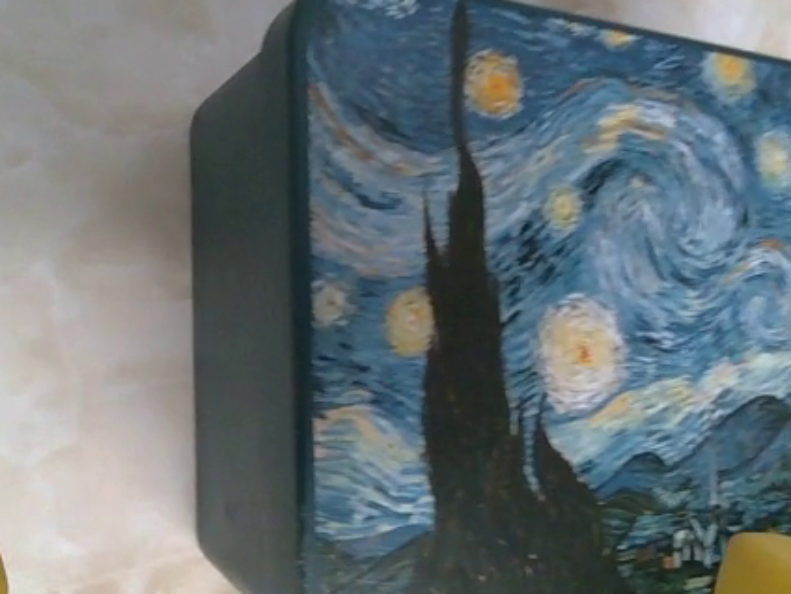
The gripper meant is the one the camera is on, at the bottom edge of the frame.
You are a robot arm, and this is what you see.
The Starry Night box at (540, 271): lateral and vertical shift needed to align the TCP, in centimeters? Round it. Answer: 3 cm to the right and 1 cm up.
Would moving the gripper 8 cm in its pointing direction leave it still before the Starry Night box at (540, 271)? Answer: No.
